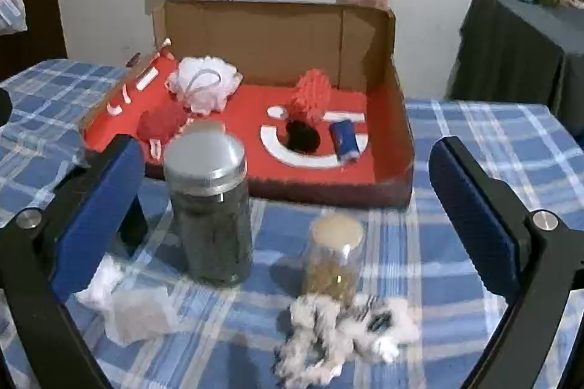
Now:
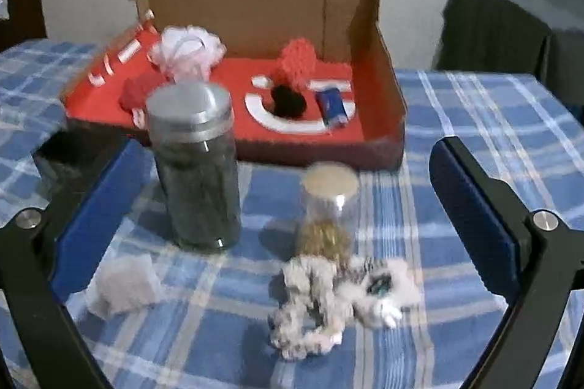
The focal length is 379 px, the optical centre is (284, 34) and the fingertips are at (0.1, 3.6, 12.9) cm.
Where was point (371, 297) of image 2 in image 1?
[371, 334]
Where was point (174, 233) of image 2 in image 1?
[189, 265]
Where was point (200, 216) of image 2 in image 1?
[213, 255]
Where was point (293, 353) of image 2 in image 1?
[295, 384]
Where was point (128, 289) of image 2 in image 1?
[146, 321]
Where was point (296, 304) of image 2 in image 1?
[300, 339]
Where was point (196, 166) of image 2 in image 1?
[210, 213]
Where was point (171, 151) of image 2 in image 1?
[186, 200]
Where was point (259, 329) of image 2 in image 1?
[266, 360]
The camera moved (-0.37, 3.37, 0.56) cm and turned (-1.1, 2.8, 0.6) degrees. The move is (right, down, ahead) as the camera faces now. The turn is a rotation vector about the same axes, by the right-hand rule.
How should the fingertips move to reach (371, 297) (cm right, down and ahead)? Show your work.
In image 1: (371, 334)
Lens distortion: too large to triangulate
Depth ≈ 20.2 cm
Right of the camera ≈ 5.8 cm
Down from the camera ≈ 17.4 cm
Offset = (right, down, depth) − fingertips = (5.8, 17.4, 20.2) − (0.1, 3.6, 12.9) = (5.7, 13.8, 7.3) cm
Is that point where the fingertips would close? no
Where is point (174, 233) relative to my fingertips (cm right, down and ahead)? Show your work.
In image 1: (189, 265)
Lens distortion: too large to triangulate
Depth ≈ 25.5 cm
Right of the camera ≈ -8.4 cm
Down from the camera ≈ 15.3 cm
Offset = (right, down, depth) − fingertips = (-8.4, 15.3, 25.5) − (0.1, 3.6, 12.9) = (-8.5, 11.7, 12.6) cm
Is that point where the fingertips would close? no
